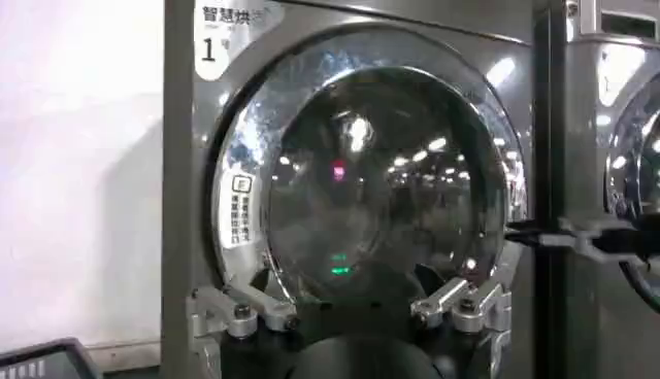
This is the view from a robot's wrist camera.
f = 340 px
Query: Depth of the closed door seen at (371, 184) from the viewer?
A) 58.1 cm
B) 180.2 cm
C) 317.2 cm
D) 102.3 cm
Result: A)
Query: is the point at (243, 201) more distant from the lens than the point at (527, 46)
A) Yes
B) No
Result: B)
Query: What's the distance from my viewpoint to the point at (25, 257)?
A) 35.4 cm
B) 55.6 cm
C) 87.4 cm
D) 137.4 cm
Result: C)
